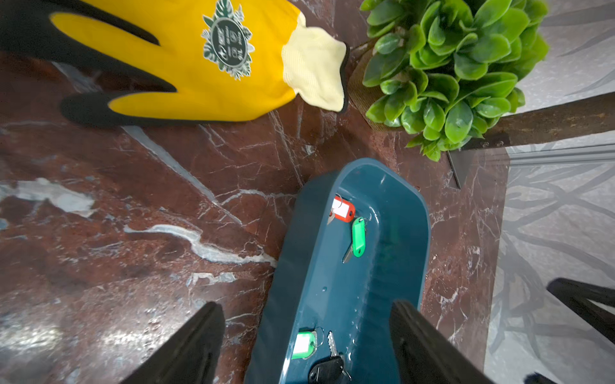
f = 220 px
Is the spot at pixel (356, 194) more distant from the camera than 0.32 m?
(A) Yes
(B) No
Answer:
(B) No
